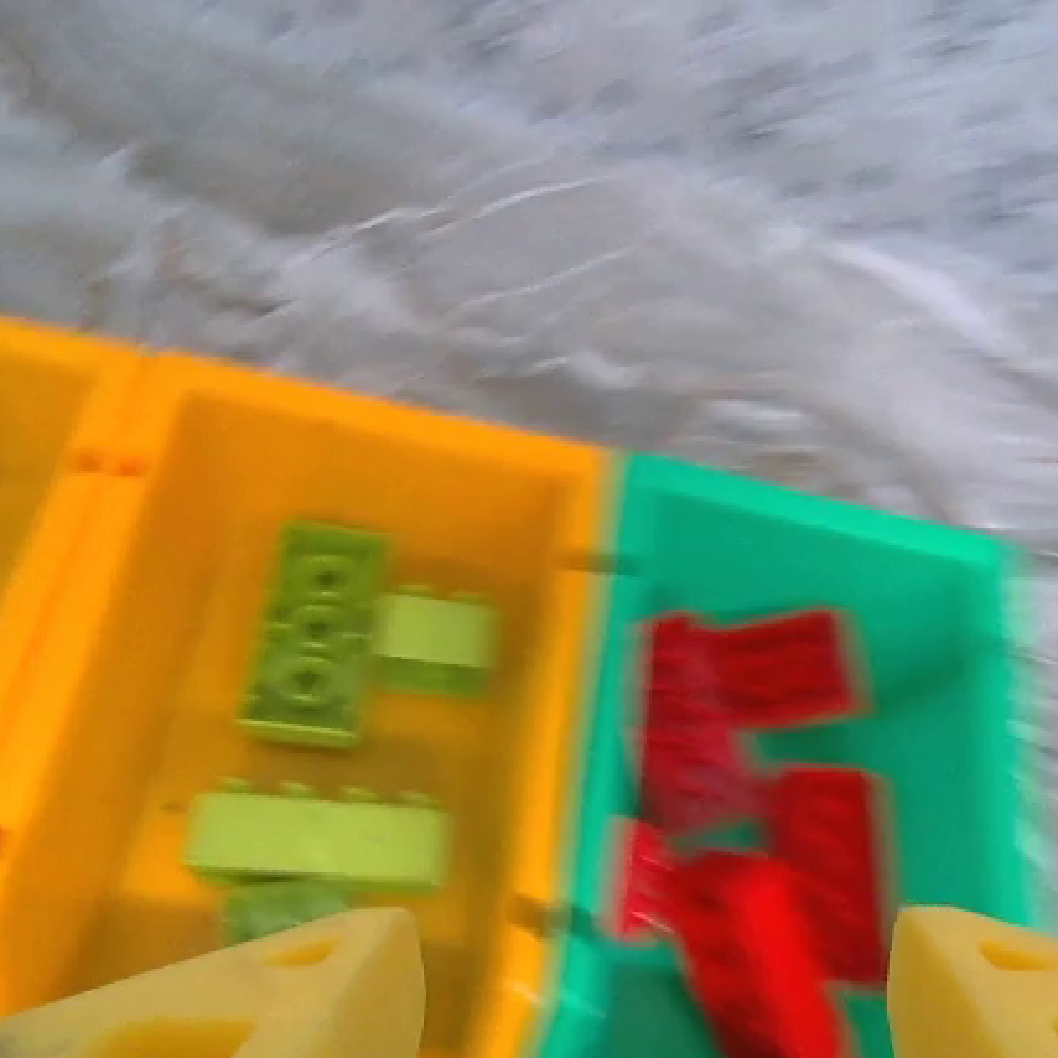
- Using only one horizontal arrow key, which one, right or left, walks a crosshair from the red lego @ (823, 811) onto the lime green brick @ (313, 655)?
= left
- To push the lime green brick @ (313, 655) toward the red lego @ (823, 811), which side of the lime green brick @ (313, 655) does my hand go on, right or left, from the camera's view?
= left
